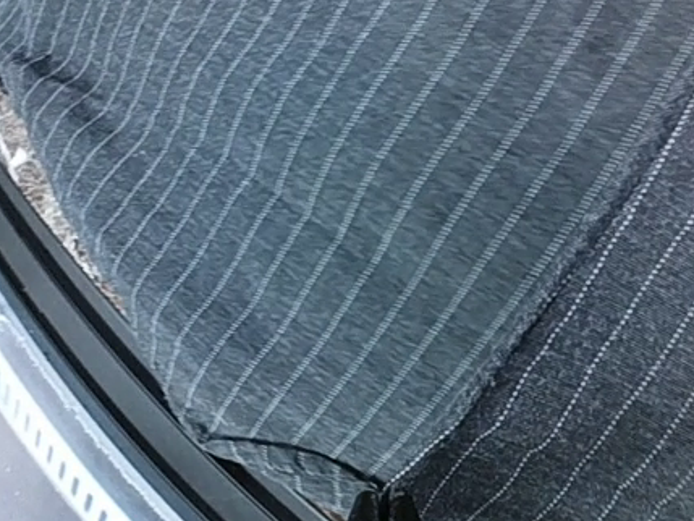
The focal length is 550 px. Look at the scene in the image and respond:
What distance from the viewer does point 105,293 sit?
0.21m

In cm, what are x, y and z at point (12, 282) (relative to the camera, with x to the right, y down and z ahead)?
(-16.9, 1.3, 24.5)

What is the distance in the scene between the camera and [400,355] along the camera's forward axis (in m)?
0.14

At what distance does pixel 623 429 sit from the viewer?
4.61 inches

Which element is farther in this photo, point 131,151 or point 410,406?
point 131,151

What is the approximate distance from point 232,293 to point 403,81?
0.255 feet

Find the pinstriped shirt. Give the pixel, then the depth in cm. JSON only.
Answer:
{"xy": [413, 133], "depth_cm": 13.5}

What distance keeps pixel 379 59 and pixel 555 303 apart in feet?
0.25

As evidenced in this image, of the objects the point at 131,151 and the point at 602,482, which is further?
the point at 131,151

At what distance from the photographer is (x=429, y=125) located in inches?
5.23

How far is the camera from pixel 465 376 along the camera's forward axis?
5.37 inches

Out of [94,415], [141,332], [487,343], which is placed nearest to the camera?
[487,343]

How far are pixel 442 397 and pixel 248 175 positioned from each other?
0.275 feet

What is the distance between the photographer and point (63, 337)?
22.5 centimetres

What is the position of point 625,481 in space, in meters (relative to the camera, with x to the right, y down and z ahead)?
(0.067, 0.055, 0.117)

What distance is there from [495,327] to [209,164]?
3.88 inches

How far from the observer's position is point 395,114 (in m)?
0.14

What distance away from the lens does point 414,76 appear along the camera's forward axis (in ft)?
0.44
